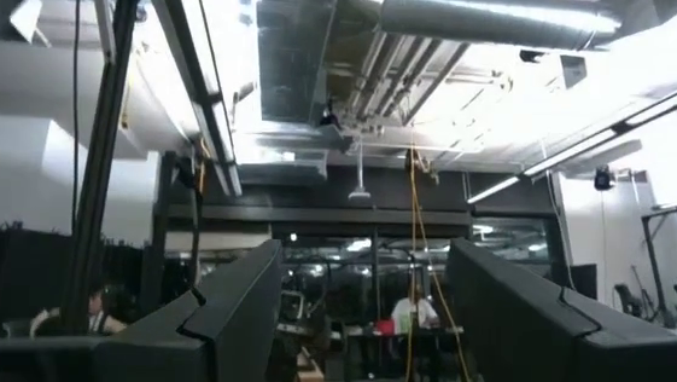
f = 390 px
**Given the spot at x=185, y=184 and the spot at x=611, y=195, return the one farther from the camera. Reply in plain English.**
The spot at x=611, y=195 is further away.

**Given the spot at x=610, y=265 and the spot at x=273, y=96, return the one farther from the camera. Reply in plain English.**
The spot at x=610, y=265 is further away.

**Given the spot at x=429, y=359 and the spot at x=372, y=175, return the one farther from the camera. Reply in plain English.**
The spot at x=372, y=175 is further away.

